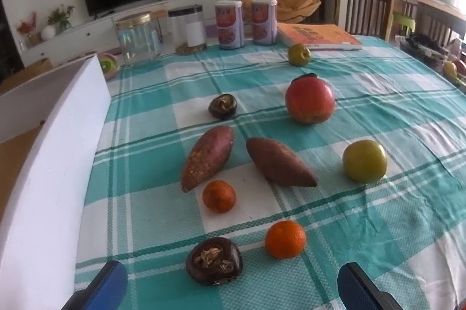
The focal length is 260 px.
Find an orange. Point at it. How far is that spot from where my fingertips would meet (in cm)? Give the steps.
Where the fingertips would meet: at (230, 257), depth ≈ 13.1 cm
Orange: at (286, 237), depth ≈ 20.5 cm
Forward = object depth - fingertip depth = 20.5 - 13.1 = 7.4 cm
Right of the fingertips ≈ 4.6 cm
Down from the fingertips ≈ 0.4 cm
Total distance = sqrt(forward^2 + right^2 + down^2) = sqrt(7.4^2 + 4.6^2 + 0.4^2) = 8.7 cm
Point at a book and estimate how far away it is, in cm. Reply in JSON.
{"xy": [316, 37], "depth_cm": 54.0}
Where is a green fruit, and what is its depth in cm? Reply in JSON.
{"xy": [365, 160], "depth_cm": 24.3}
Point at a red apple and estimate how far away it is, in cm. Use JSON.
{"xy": [309, 99], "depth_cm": 29.8}
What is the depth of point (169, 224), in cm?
24.9
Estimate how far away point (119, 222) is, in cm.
25.3
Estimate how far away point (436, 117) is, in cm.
35.0
